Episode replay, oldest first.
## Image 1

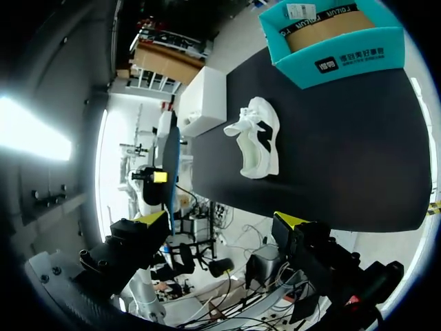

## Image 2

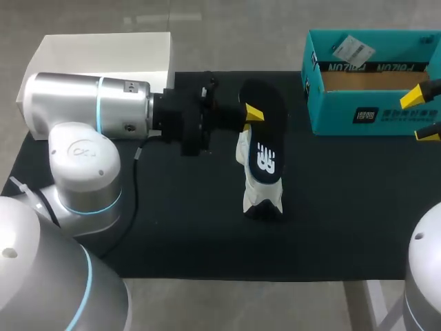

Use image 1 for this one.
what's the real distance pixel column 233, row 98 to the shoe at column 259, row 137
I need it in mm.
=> around 343 mm
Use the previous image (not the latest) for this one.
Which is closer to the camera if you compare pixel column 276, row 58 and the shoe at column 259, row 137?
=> pixel column 276, row 58
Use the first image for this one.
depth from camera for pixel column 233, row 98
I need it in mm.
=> around 665 mm
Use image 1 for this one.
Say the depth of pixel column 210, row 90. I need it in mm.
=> around 659 mm
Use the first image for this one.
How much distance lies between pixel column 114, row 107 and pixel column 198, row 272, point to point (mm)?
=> around 5577 mm
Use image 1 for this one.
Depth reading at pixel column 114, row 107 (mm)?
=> around 3837 mm
